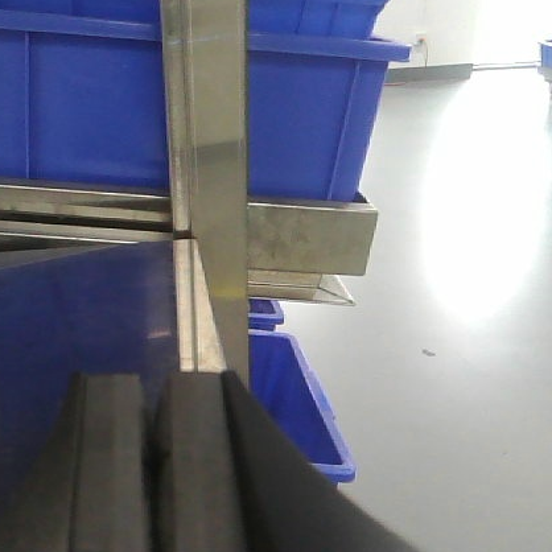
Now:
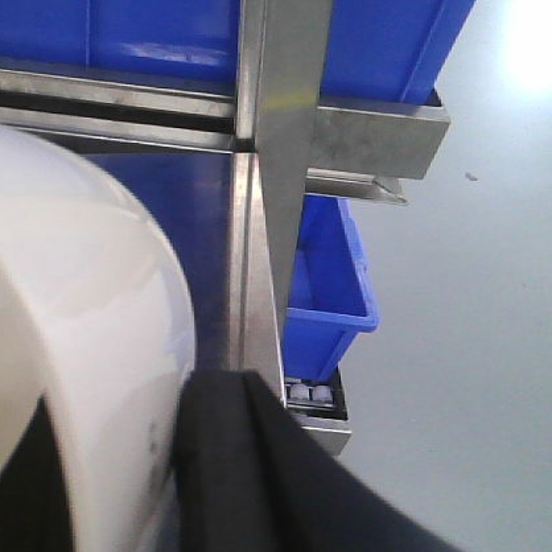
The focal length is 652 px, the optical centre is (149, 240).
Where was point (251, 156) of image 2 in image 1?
[190, 241]
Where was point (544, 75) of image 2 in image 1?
[477, 262]
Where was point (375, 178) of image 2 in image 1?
[319, 283]
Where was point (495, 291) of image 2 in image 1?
[477, 463]
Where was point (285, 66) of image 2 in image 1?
[212, 151]
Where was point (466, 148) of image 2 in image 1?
[418, 328]
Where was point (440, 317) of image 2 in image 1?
[426, 495]
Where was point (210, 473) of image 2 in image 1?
on the gripper
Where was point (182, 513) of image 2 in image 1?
on the gripper
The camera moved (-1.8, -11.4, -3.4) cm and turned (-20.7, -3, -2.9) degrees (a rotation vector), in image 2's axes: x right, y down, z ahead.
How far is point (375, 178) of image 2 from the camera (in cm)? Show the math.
Match in image 1: (319, 283)
Lens distortion: small
Corrected for the turn = (319, 283) rotated by (20.7, 3, 2.9) degrees = (368, 51)
Shift in y = 51 − 178 = -127 px
Pixels from centre = 51 − 240 = -189 px
Depth = (focal length × move down − pixels from centre × move ahead) / shift = (652 × (-11.4) − (-189) × (-3.4)) / (-127) = (-7432.8 − 642.6) / (-127) = -8075.4 / (-127) = 63.6 cm
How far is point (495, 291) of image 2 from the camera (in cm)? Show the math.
Match in image 1: (477, 463)
Lens distortion: small
Corrected for the turn = (477, 463) rotated by (20.7, 3, 2.9) degrees = (495, 238)
Shift in y = 238 − 291 = -53 px
Pixels from centre = 238 − 240 = -2 px
Depth = (focal length × move down − pixels from centre × move ahead) / shift = (652 × (-11.4) − (-2) × (-3.4)) / (-53) = (-7432.8 − 6.8) / (-53) = -7439.6 / (-53) = 140.4 cm
